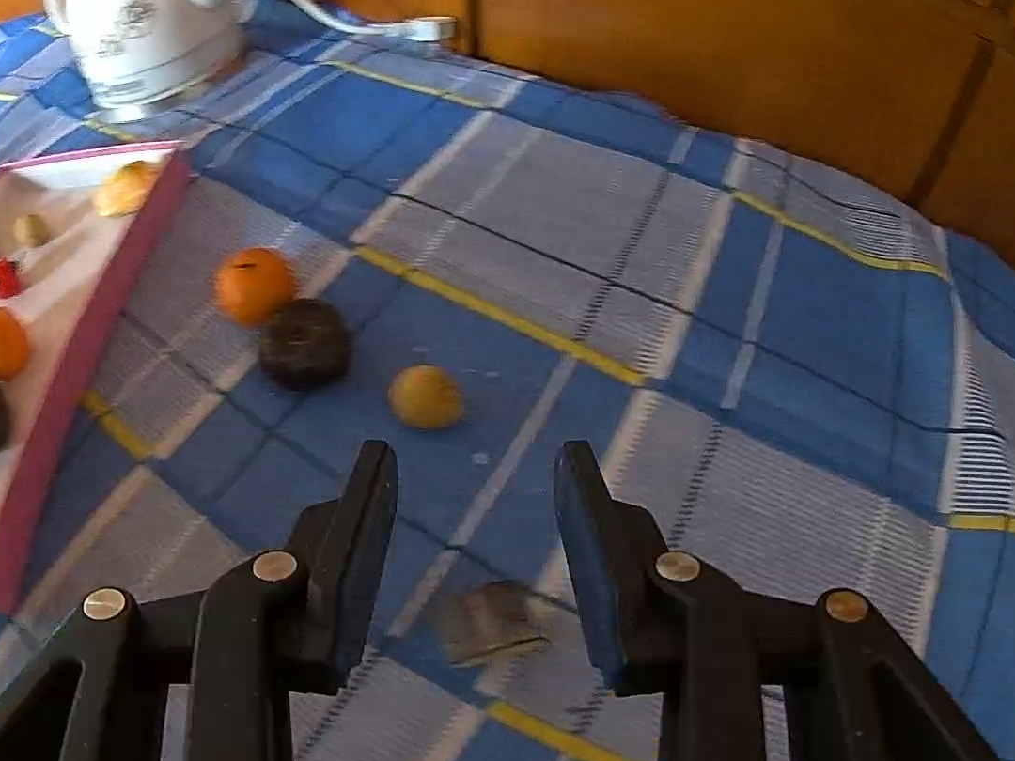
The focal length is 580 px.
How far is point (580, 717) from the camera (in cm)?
16.7
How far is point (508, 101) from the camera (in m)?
0.41
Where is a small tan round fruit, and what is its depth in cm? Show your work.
Pixel: (427, 398)
Edge pixels: (389, 397), (461, 397)
Span in the image = 461 − 389 = 72 px
Real span ≈ 3.1 cm
Distance from the camera = focal length × real span / span in the image = 580 × 3.1 / 72 = 25.0 cm
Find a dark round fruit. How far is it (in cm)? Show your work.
Pixel: (306, 339)
Edge pixels: (258, 344), (351, 344)
Span in the image = 351 − 258 = 93 px
Real span ≈ 4.3 cm
Distance from the camera = focal length × real span / span in the image = 580 × 4.3 / 93 = 26.8 cm
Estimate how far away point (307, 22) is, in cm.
51.0
